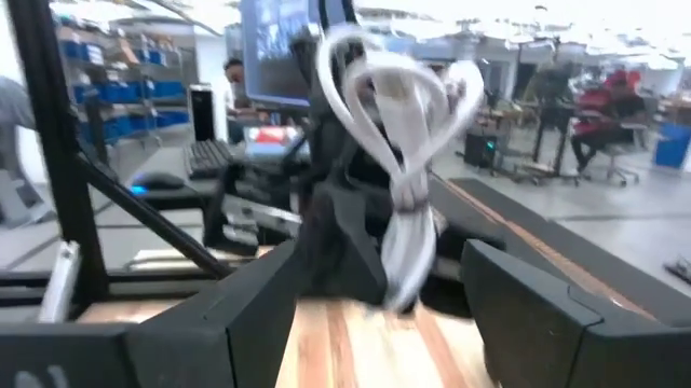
1. Where along the depth axis is the surface at (631, 82), counting from the camera? A rough figure will do.
4.4 m
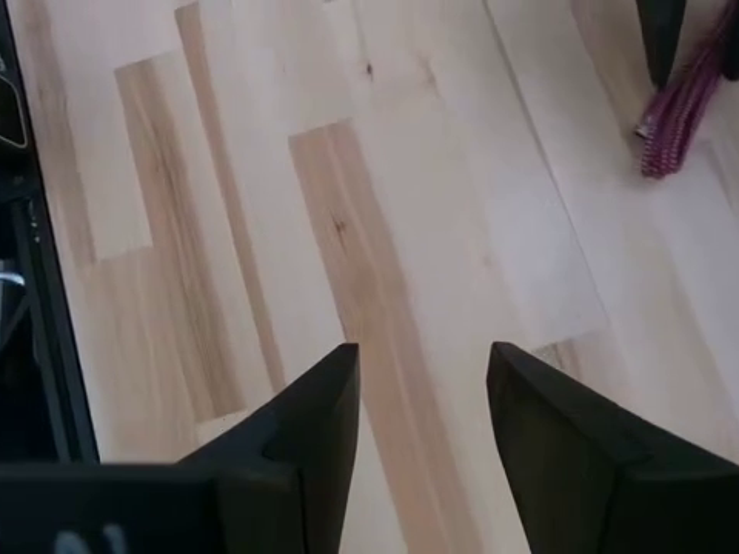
2. Where along the depth axis is the surface at (424, 210), counting from the camera? A rough figure will do.
0.3 m
